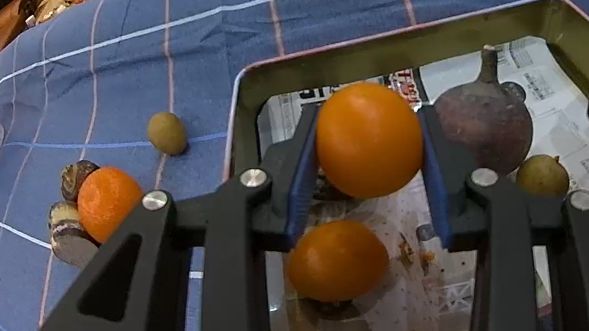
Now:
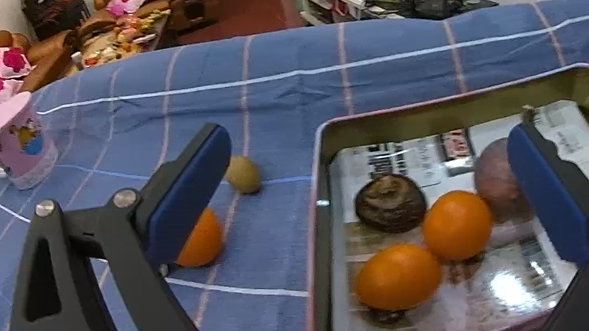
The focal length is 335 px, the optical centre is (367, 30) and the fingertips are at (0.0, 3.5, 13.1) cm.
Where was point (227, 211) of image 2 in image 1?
[154, 178]
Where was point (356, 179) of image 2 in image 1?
[288, 132]
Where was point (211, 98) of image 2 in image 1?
[134, 48]
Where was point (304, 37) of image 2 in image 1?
out of view
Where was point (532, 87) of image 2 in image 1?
[494, 20]
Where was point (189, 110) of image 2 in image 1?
[114, 64]
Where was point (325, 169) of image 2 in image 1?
[252, 122]
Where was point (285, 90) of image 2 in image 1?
[209, 30]
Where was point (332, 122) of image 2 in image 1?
[253, 66]
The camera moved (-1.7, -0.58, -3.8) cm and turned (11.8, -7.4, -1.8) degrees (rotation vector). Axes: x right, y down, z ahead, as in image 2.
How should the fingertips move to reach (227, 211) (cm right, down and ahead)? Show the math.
Match in image 1: (154, 178)
Lens distortion: too large to triangulate
Estimated depth: about 19.5 cm
Right of the camera: about -9.9 cm
Down from the camera: about 12.7 cm
From the fingertips = (right, down, depth) - fingertips = (-9.9, 12.7, 19.5) - (0.0, 3.5, 13.1) = (-9.9, 9.2, 6.4) cm
Between the fingers? no
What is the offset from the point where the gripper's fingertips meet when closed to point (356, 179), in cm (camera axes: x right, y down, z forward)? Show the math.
Match in image 1: (288, 132)
Lens distortion: too large to triangulate
Estimated depth: about 20.6 cm
Right of the camera: about -0.8 cm
Down from the camera: about 9.9 cm
From the fingertips = (right, down, depth) - fingertips = (-0.8, 9.9, 20.6) - (0.0, 3.5, 13.1) = (-0.8, 6.4, 7.5) cm
Between the fingers? no
